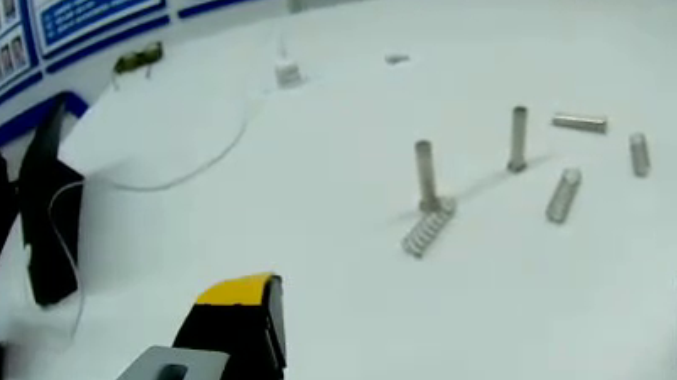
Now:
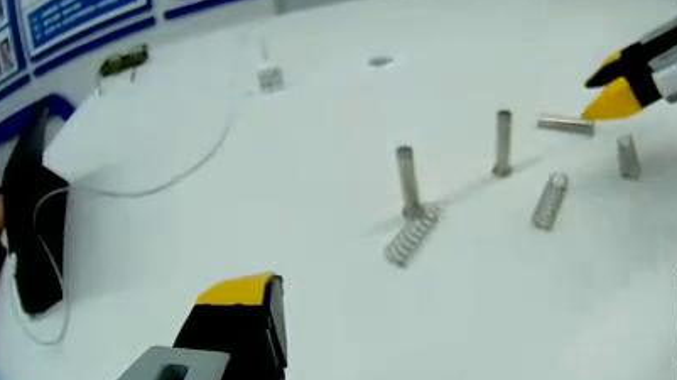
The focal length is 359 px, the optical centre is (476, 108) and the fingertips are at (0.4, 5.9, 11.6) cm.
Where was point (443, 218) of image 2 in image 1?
[458, 212]
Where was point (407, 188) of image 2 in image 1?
[425, 182]
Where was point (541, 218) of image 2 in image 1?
[554, 213]
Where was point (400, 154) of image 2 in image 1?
[419, 148]
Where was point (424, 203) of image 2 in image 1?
[441, 197]
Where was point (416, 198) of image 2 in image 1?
[433, 192]
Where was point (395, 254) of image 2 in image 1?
[412, 246]
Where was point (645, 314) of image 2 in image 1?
[653, 309]
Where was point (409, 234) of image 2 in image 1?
[426, 227]
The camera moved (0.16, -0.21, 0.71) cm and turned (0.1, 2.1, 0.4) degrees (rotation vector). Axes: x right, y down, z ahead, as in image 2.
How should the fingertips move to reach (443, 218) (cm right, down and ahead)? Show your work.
In image 1: (458, 212)
Lens distortion: small
Corrected for the turn = (458, 212) rotated by (-0.1, -2.1, -0.4) degrees = (445, 213)
Disparity in y = 213 - 218 = -5 px, too small to triangulate
Estimated depth ≈ 25.6 cm
Right of the camera ≈ -2.4 cm
Down from the camera ≈ 8.1 cm
Offset = (right, down, depth) - fingertips = (-2.4, 8.1, 25.6) - (0.4, 5.9, 11.6) = (-2.8, 2.2, 14.0) cm
Between the fingers? no
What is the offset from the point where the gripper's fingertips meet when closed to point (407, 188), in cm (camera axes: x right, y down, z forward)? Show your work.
In image 1: (425, 182)
Lens distortion: small
Corrected for the turn = (425, 182) rotated by (-0.1, -2.1, -0.4) degrees = (412, 183)
Disparity in x = 412 - 407 = 5 px, too small to triangulate
Estimated depth ≈ 23.9 cm
Right of the camera ≈ -4.7 cm
Down from the camera ≈ 5.5 cm
Offset = (right, down, depth) - fingertips = (-4.7, 5.5, 23.9) - (0.4, 5.9, 11.6) = (-5.1, -0.4, 12.3) cm
Between the fingers? no
